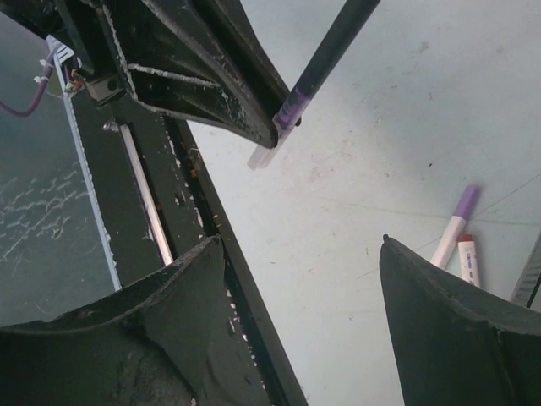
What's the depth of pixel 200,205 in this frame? 41.8 centimeters, roughly.
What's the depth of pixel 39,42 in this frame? 58.5 centimeters, roughly.
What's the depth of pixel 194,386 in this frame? 11.1 centimeters, roughly.
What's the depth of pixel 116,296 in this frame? 9.1 centimeters, roughly.
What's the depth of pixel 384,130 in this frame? 35.5 centimeters, roughly.
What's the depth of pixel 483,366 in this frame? 6.1 centimeters, roughly.
